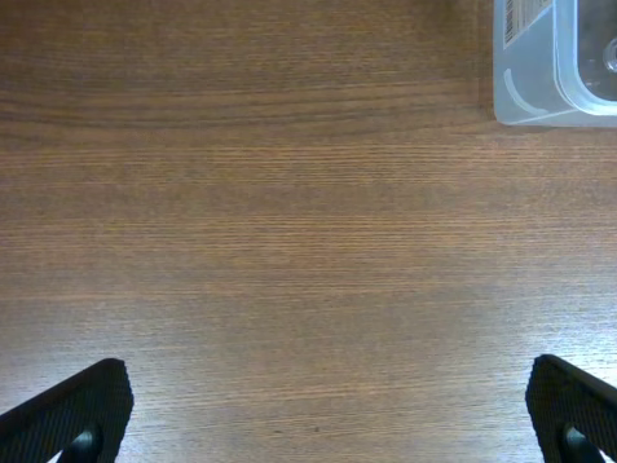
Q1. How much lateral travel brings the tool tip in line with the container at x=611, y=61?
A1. For the container at x=611, y=61: 182 mm to the right.

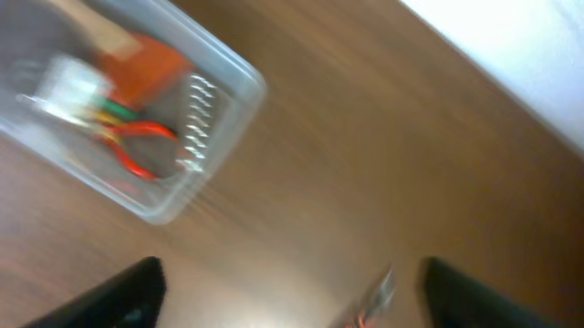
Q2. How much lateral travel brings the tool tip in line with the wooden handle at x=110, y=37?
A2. For the wooden handle at x=110, y=37: 219 mm to the left.

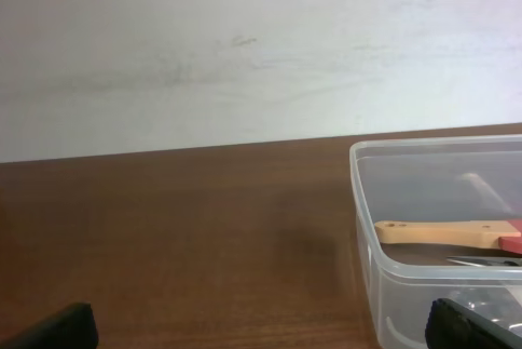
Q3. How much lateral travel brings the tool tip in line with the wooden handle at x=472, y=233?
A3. For the wooden handle at x=472, y=233: 200 mm to the right.

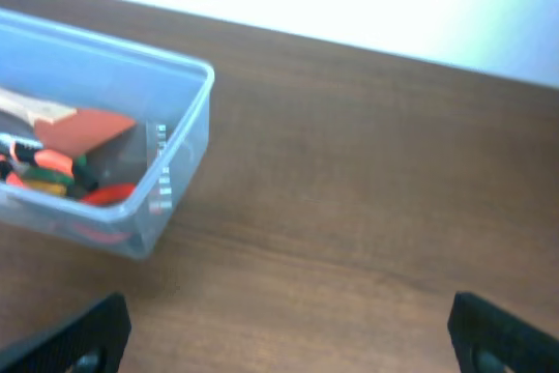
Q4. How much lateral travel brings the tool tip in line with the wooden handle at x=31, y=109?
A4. For the wooden handle at x=31, y=109: 280 mm to the left.

